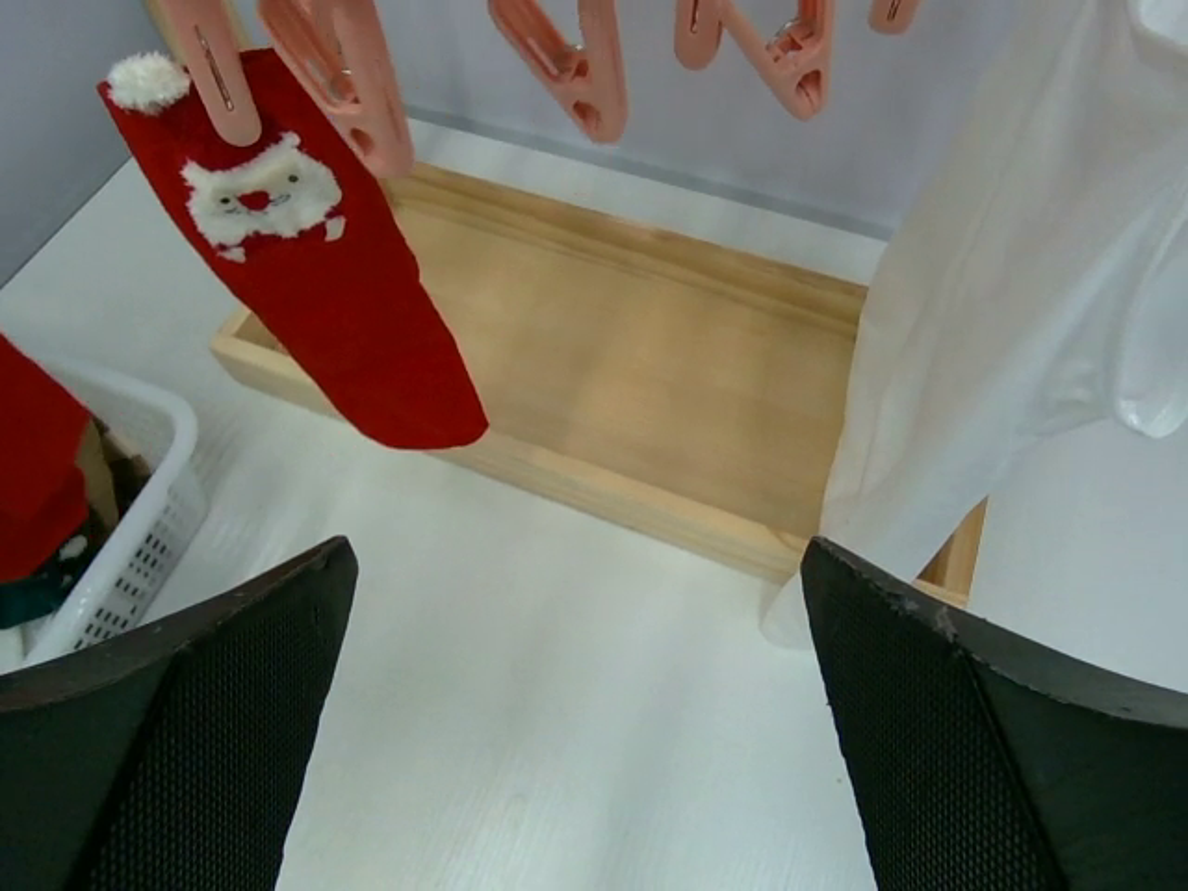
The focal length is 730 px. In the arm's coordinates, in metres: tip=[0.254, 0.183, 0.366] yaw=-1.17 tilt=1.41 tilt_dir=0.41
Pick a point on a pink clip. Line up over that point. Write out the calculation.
Pink clip: at (583, 78)
Spot straight below the gripper: (604, 772)
Offset right in the picture: about 0.001 m
Offset up in the picture: about 0.146 m
Picture right, in the arm's axes = (cos(yaw), sin(yaw)) = (cos(-1.17), sin(-1.17)) = (0.390, -0.921)
Picture up, in the arm's axes = (-sin(yaw), cos(yaw)) = (0.921, 0.390)
Move = offset right * picture right + offset up * picture up = 0.001 * (0.390, -0.921) + 0.146 * (0.921, 0.390) = (0.135, 0.056) m
Goal = tip + move = (0.254, 0.183) + (0.135, 0.056) = (0.389, 0.239) m
Length of the move = sqrt(0.135^2 + 0.056^2) = 0.146 m
Lined up before moving (within 0.02 m)? 0.146 >= 0.02, so no
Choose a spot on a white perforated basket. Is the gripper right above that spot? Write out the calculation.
White perforated basket: at (108, 602)
Spot straight below the gripper: (604, 772)
Offset right in the picture: about -0.309 m
Offset up in the picture: about 0.092 m
Picture right, in the arm's axes = (cos(yaw), sin(yaw)) = (cos(-1.17), sin(-1.17)) = (0.390, -0.921)
Picture up, in the arm's axes = (-sin(yaw), cos(yaw)) = (0.921, 0.390)
Move = offset right * picture right + offset up * picture up = -0.309 * (0.390, -0.921) + 0.092 * (0.921, 0.390) = (-0.036, 0.320) m
Goal = tip + move = (0.254, 0.183) + (-0.036, 0.320) = (0.218, 0.503) m
Length of the move = sqrt((-0.036)^2 + 0.320^2) = 0.322 m
Lined up (within 0.02 m)? 0.322 >= 0.02, so no
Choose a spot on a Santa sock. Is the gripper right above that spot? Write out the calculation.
Santa sock: at (290, 221)
Spot straight below the gripper: (604, 772)
Offset right in the picture: about -0.110 m
Offset up in the picture: about 0.151 m
Picture right, in the arm's axes = (cos(yaw), sin(yaw)) = (cos(-1.17), sin(-1.17)) = (0.390, -0.921)
Picture up, in the arm's axes = (-sin(yaw), cos(yaw)) = (0.921, 0.390)
Move = offset right * picture right + offset up * picture up = -0.110 * (0.390, -0.921) + 0.151 * (0.921, 0.390) = (0.096, 0.160) m
Goal = tip + move = (0.254, 0.183) + (0.096, 0.160) = (0.350, 0.343) m
Length of the move = sqrt(0.096^2 + 0.160^2) = 0.187 m
Lined up (within 0.02 m)? 0.187 >= 0.02, so no
